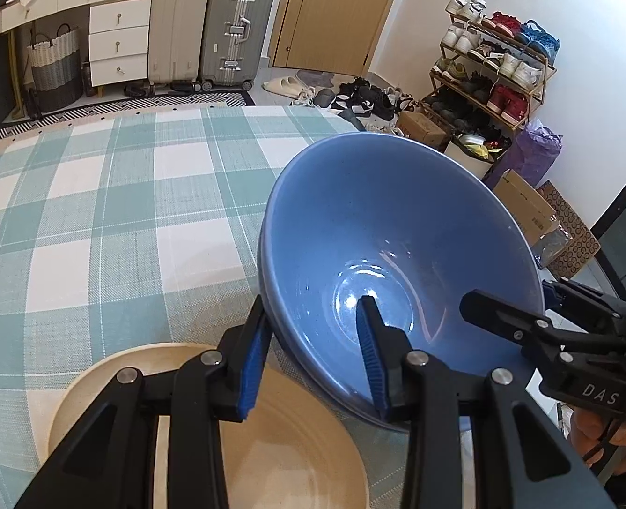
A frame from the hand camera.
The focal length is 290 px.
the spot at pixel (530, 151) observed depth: 121.5 cm
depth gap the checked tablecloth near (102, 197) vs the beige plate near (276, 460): 11.8 cm
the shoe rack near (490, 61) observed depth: 123.0 cm
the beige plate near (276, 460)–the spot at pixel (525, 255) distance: 24.3 cm
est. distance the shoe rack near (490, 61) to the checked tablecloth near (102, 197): 200.3 cm
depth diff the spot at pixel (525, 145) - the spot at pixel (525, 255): 106.4 cm
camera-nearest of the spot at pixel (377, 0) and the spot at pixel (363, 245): the spot at pixel (363, 245)
